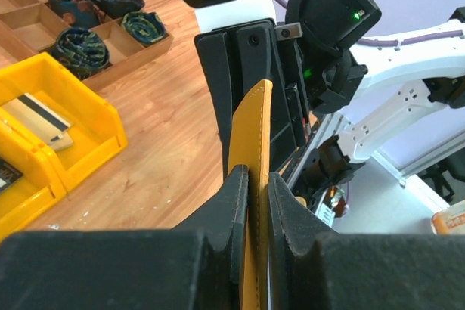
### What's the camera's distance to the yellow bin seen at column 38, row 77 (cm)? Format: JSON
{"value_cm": 50.3}

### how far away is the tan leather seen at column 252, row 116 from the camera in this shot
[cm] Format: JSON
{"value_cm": 14.8}

